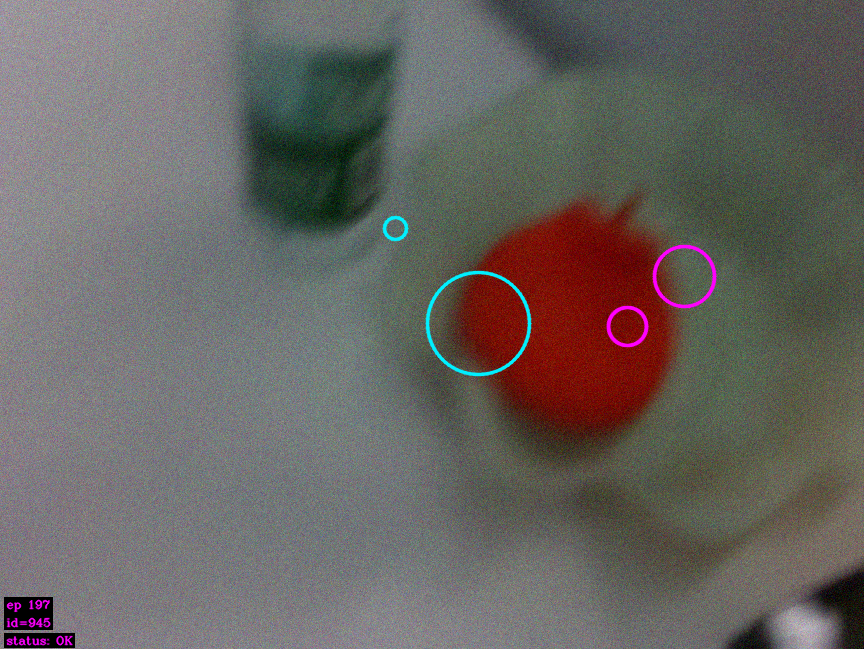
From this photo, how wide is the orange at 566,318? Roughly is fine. approximately 3 inches
